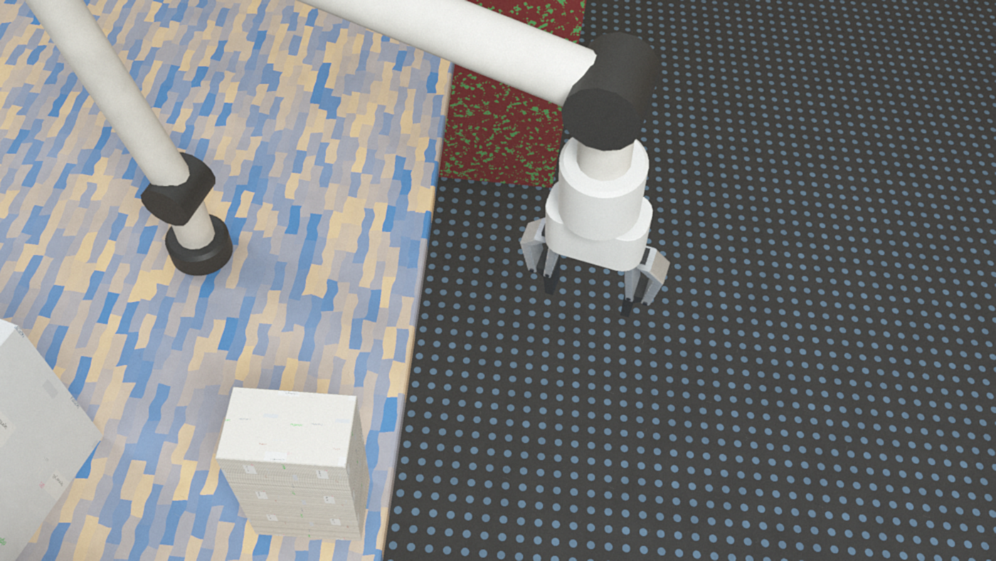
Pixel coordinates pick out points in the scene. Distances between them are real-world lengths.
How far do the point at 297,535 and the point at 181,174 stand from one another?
0.37 meters

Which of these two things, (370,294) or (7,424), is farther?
(370,294)

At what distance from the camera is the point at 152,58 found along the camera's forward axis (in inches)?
44.90

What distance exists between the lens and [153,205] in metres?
0.86

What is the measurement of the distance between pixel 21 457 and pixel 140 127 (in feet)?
1.02

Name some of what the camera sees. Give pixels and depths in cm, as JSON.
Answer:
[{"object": "box", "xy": [297, 462], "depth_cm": 64.0}]

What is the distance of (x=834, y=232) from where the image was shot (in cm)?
190.7

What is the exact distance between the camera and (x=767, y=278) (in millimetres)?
1821

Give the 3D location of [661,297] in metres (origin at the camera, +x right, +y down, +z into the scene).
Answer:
(0.347, 0.037, 1.772)

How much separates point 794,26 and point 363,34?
1.55 metres

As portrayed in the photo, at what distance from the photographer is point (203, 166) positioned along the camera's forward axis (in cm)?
87.0

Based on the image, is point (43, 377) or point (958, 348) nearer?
point (43, 377)

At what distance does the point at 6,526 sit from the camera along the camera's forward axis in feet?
2.40

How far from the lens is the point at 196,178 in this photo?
86.1 cm

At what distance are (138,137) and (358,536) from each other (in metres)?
0.43

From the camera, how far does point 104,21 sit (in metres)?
1.18

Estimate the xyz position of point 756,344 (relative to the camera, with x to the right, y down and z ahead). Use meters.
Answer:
(0.531, 0.131, 1.722)

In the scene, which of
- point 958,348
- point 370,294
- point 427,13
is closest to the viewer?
point 427,13
